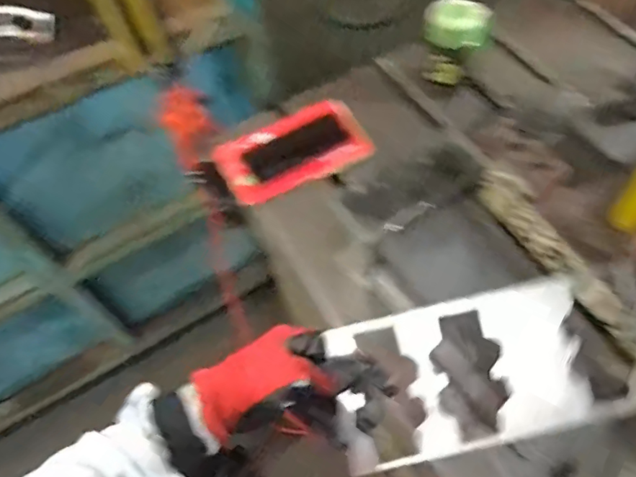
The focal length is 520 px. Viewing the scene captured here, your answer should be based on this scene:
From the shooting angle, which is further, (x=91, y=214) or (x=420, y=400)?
(x=91, y=214)

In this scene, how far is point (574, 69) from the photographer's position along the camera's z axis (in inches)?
36.40

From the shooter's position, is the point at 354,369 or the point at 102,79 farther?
the point at 102,79

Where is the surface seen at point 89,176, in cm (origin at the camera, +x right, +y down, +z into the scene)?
(-46.6, -12.3, 112.6)

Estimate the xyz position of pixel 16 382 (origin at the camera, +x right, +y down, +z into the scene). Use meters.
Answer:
(-0.812, 0.398, 1.461)

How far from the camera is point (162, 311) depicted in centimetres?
154.0

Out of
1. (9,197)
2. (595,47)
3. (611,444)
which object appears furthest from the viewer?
(9,197)

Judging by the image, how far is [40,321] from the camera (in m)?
1.328

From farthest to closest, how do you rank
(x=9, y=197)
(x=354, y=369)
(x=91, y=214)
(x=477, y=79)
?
(x=91, y=214) > (x=9, y=197) > (x=477, y=79) > (x=354, y=369)

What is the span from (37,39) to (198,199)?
98.4 cm

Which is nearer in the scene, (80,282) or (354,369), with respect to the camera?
(354,369)

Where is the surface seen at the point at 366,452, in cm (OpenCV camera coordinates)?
(4.0, 17.0, 39.8)

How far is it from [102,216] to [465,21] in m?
0.864

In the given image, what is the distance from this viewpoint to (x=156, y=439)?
36.6cm

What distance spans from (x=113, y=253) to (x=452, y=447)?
1065mm

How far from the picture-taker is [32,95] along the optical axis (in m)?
0.935

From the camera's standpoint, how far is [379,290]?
619 mm

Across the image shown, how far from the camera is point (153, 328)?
5.084 feet

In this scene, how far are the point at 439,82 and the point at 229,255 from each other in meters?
0.886

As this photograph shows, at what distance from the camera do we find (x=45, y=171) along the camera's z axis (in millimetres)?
1066

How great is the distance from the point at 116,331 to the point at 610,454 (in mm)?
1355

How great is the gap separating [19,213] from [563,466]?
1062 mm

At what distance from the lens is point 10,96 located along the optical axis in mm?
909
